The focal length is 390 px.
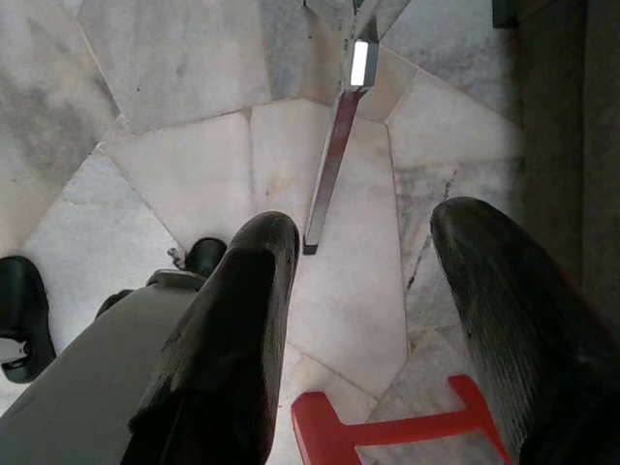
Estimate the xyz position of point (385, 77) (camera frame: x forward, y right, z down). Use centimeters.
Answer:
(64.7, 12.0, -24.5)

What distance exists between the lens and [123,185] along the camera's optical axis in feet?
1.95

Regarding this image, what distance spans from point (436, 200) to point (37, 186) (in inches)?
24.96

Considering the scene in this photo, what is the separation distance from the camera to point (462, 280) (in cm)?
8.2

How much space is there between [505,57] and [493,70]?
1.23 inches

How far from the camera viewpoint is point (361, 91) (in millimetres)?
322

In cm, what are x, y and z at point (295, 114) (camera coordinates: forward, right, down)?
(62.4, -2.7, -17.6)

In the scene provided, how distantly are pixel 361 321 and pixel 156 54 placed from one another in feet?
1.76

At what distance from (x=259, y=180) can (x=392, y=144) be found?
0.23 metres

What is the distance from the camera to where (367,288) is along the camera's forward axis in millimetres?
664

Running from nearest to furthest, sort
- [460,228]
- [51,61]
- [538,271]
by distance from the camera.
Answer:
[538,271] → [460,228] → [51,61]

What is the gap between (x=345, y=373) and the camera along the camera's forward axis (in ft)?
2.18

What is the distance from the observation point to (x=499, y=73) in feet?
2.22

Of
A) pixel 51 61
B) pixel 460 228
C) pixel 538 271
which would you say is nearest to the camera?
pixel 538 271

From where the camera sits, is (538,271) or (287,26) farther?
(287,26)

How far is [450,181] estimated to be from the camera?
0.68 m

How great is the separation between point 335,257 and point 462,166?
0.27 metres

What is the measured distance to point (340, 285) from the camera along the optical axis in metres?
0.66

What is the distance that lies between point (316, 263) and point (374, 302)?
12.2 centimetres

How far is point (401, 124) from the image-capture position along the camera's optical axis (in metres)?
0.66

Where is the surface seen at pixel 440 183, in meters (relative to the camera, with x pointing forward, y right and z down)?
(0.673, 0.220, -0.071)

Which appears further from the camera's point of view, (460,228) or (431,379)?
(431,379)

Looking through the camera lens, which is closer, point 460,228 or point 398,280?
point 460,228
